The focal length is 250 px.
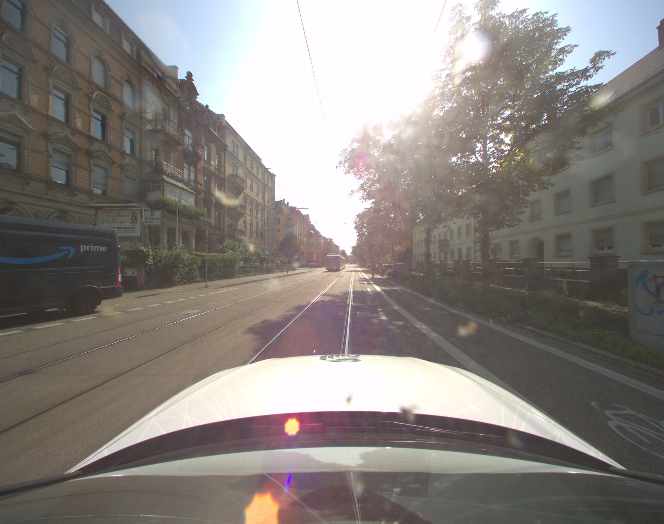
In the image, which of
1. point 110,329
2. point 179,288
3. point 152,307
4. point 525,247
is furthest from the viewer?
point 525,247

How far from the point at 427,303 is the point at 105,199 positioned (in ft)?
71.4

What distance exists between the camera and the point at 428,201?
47.1 ft

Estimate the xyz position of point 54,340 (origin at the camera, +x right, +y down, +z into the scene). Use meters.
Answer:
(-5.66, 1.58, 4.99)

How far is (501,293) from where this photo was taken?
756 centimetres

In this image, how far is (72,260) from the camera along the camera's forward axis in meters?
7.05

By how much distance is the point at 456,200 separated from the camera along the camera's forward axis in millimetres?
13179

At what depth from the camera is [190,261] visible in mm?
16894

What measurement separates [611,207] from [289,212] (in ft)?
212

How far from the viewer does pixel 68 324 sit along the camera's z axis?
6.33 m

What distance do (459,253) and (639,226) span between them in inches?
886

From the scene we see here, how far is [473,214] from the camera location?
9.84 metres

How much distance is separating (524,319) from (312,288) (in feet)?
35.8

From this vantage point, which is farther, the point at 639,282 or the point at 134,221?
the point at 134,221

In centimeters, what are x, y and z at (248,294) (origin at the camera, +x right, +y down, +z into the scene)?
(-447, 168, 1257)

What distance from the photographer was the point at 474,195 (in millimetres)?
9360

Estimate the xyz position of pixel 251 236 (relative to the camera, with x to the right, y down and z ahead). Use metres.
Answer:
(-14.60, -4.13, 42.42)

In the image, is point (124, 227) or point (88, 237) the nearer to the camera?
point (88, 237)

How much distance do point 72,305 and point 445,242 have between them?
40.6 meters

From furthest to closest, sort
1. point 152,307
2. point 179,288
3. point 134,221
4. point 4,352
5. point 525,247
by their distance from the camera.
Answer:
1. point 525,247
2. point 179,288
3. point 134,221
4. point 152,307
5. point 4,352

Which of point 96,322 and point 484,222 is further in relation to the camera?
point 484,222

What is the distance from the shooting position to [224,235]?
3302 cm

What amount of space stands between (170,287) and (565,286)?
20043mm
